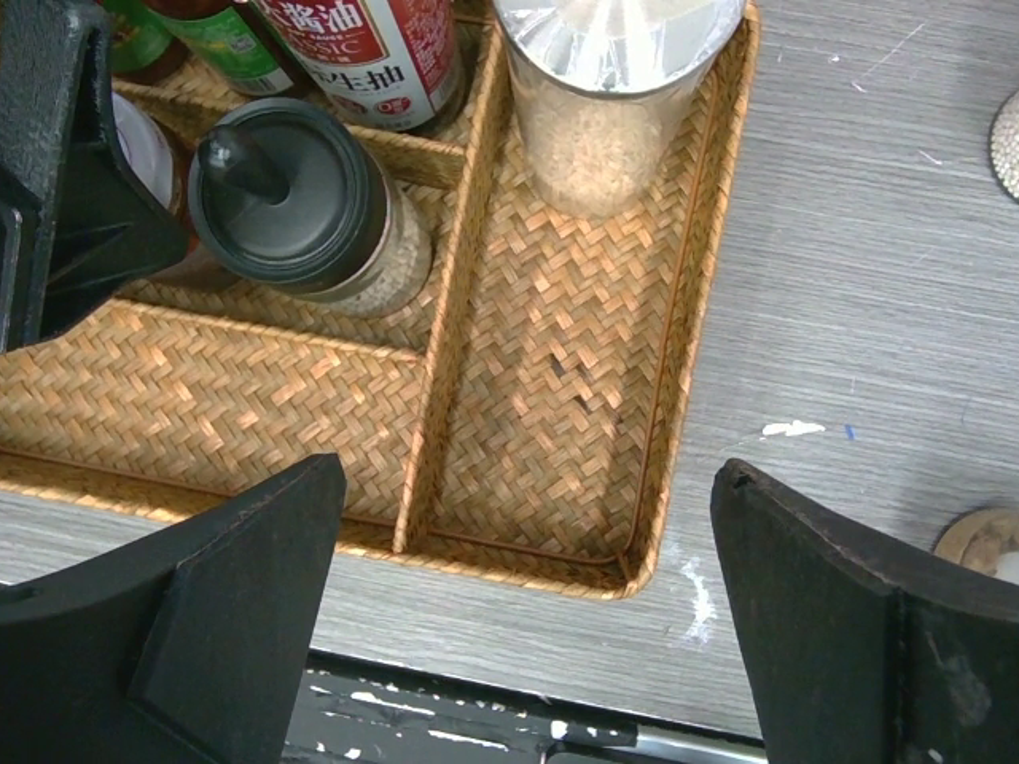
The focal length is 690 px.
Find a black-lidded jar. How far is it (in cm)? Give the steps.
Pixel: (306, 218)
Opposite edges: (248, 278), (370, 156)
Span in pixels = √((370 − 248)² + (278 − 156)²) = 173 px
True span ≈ 5.6 cm
Distance = focal length × true span ÷ span in pixels = 690 × 5.6 ÷ 173 = 22.3 cm
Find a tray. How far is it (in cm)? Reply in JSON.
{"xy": [494, 401], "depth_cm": 33.3}
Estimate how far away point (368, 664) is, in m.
0.339
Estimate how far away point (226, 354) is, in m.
0.337
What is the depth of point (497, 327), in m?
0.333
